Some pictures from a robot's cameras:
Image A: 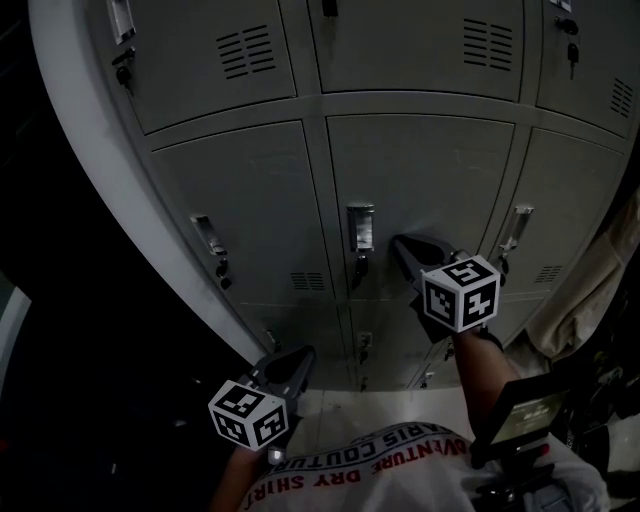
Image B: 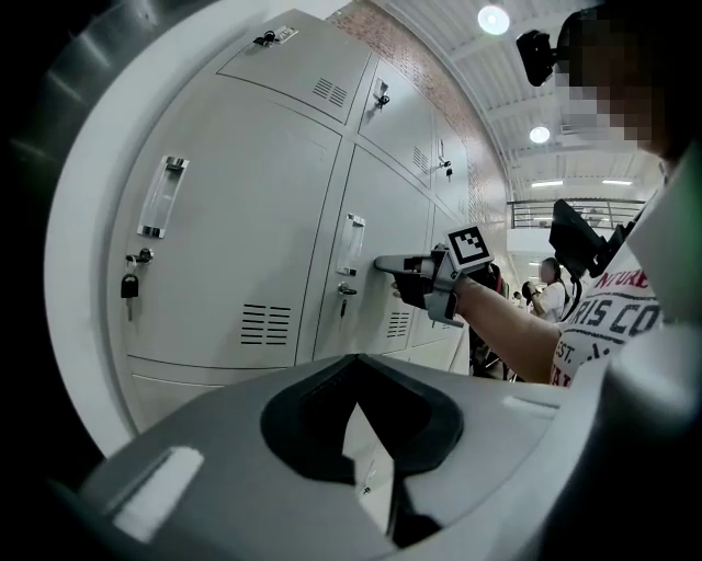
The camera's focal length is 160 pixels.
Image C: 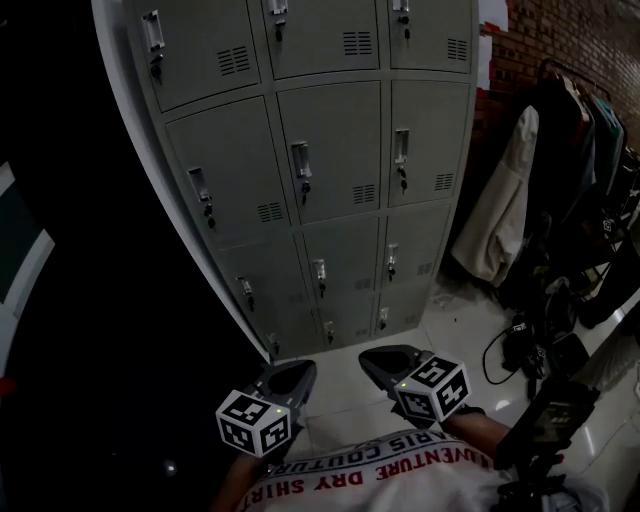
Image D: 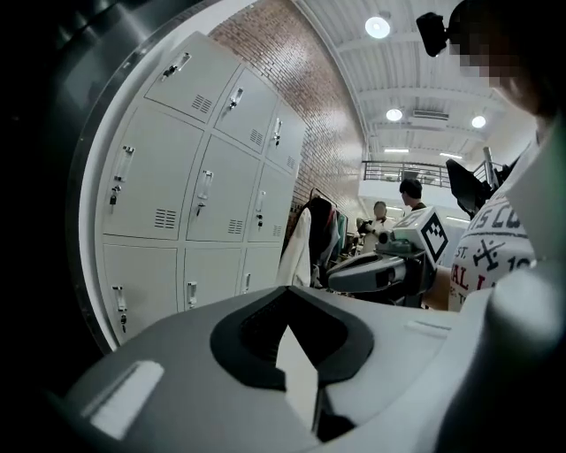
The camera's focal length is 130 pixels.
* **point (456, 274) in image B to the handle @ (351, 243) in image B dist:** 17.8 centimeters
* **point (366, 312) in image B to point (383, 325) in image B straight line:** 6.2 centimeters
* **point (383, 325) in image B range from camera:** 35.2 centimeters
